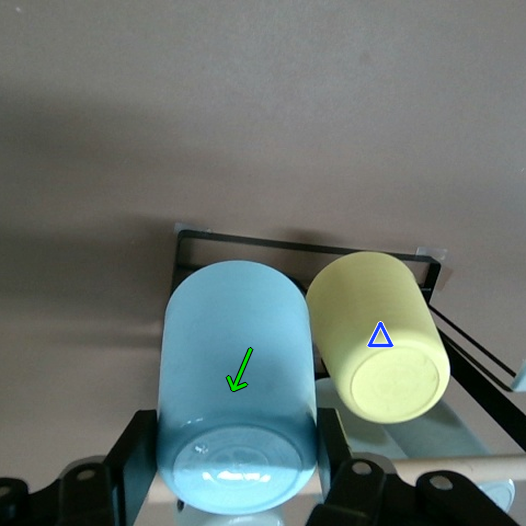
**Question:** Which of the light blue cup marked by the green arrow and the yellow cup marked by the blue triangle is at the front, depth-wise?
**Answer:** the light blue cup

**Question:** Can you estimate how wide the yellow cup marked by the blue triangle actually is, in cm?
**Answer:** 6.2 cm

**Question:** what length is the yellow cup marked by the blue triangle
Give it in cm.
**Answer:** 10.3 cm

